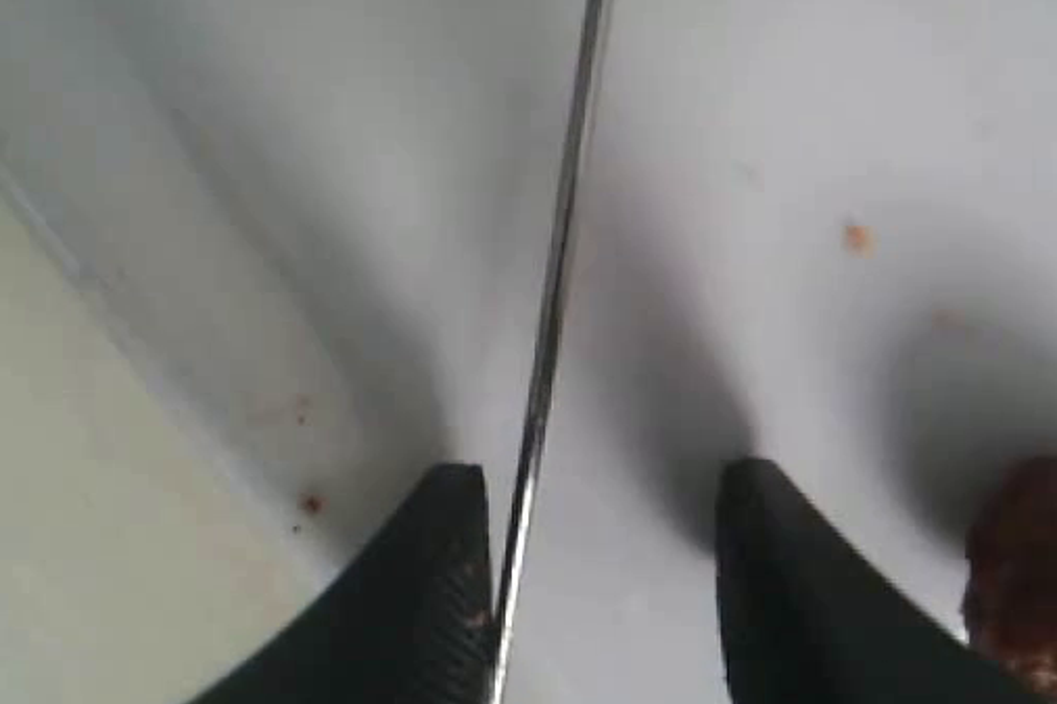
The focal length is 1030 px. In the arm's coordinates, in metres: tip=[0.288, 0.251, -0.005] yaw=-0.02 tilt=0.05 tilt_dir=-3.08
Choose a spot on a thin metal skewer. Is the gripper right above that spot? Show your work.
Thin metal skewer: pixel (558, 266)
Where the gripper would land: (608, 520)
Error right in the picture ~ -0.007 m
Error up in the picture ~ 0.032 m
Picture right, in the arm's axes = (cos(yaw), sin(yaw)) = (cos(-0.02), sin(-0.02)) = (1.000, -0.020)
Picture up, in the arm's axes = (-sin(yaw), cos(yaw)) = (0.020, 1.000)
Move = error right * picture right + error up * picture up = -0.007 * (1.000, -0.020) + 0.032 * (0.020, 1.000) = (-0.006, 0.032) m
Target = tip + move = (0.288, 0.251) + (-0.006, 0.032) = (0.282, 0.283) m
Length of the move = sqrt((-0.006)**2 + 0.032**2) = 0.033 m
Lined up (within 0.02 m)? 0.033 >= 0.02, so no
